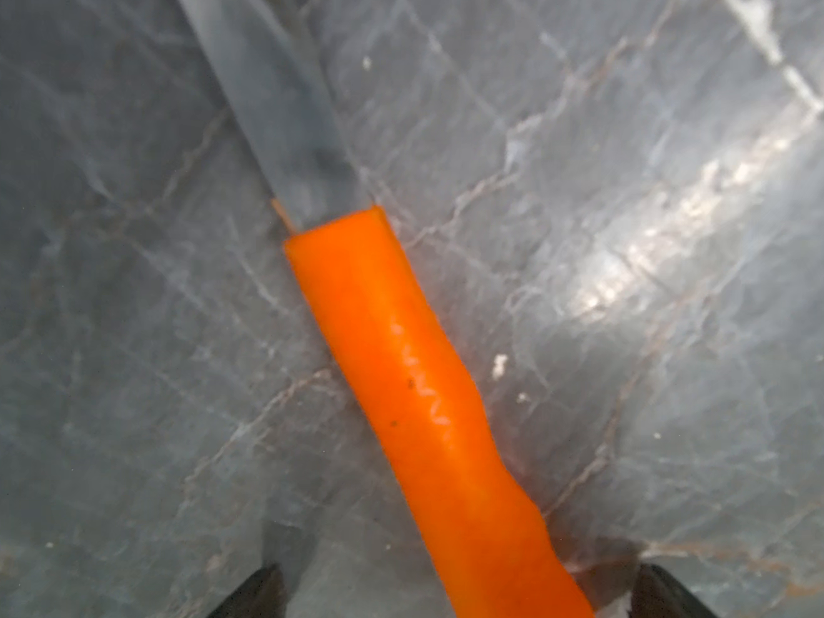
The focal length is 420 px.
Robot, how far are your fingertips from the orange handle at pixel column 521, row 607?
2.3 cm
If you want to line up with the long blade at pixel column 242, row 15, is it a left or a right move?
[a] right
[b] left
b
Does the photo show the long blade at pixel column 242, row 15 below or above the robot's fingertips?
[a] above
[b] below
a
